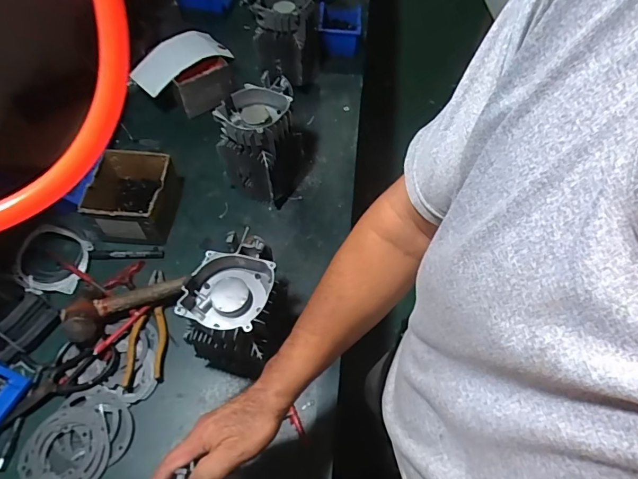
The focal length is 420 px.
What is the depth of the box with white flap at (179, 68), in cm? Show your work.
Endpoints: (155, 46), (220, 103)
True span ≈ 20.9 cm
Span in the image = √((220 - 155)² + (103 - 46)²) = 86 px
Depth = focal length × true span / span in the image = 420 × 20.9 / 86 = 102.1 cm
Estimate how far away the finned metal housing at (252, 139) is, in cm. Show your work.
Endpoints: (247, 83), (272, 205)
True span ≈ 25.2 cm
Span in the image = √((272 - 247)² + (205 - 83)²) = 125 px
Depth = focal length × true span / span in the image = 420 × 25.2 / 125 = 84.7 cm
